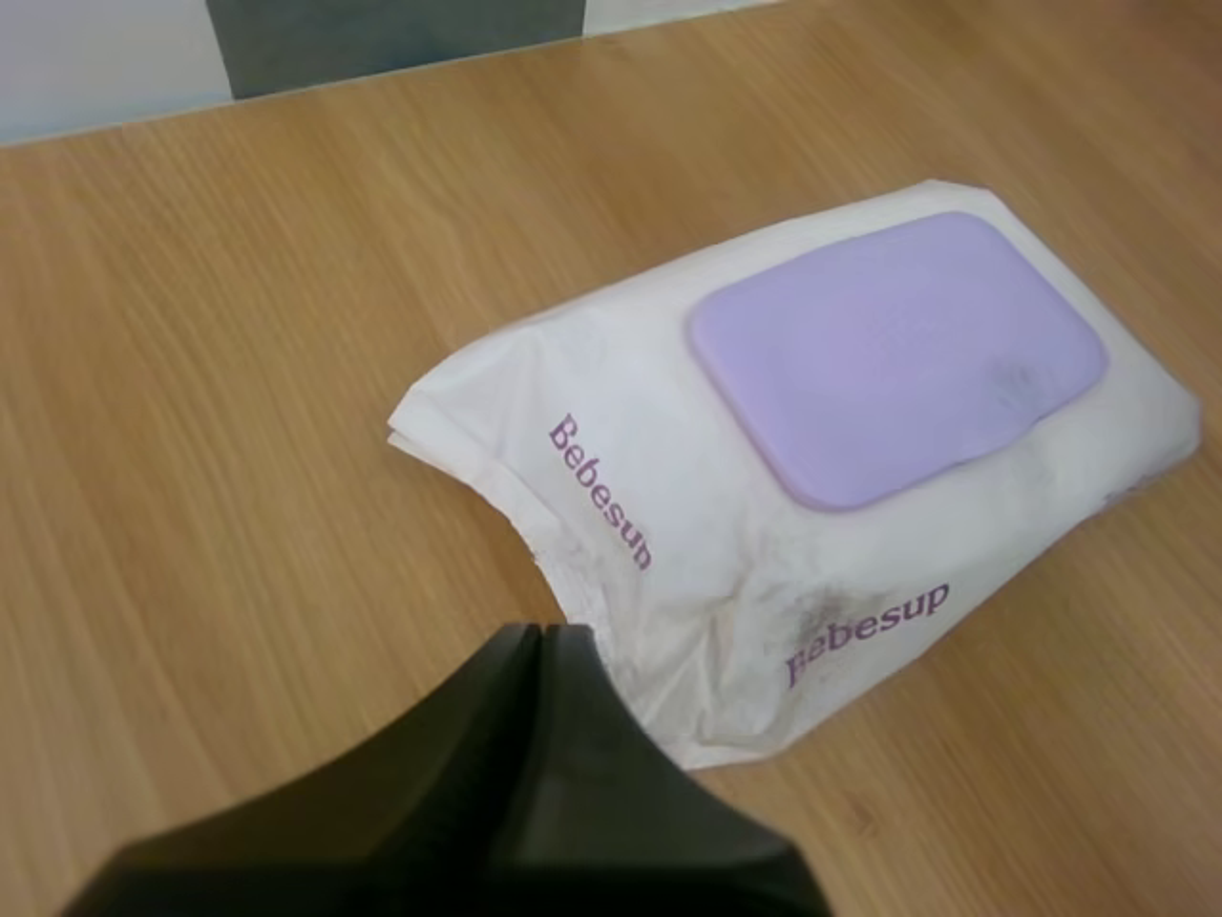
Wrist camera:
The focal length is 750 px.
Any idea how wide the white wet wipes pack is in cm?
12
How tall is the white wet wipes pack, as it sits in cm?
8
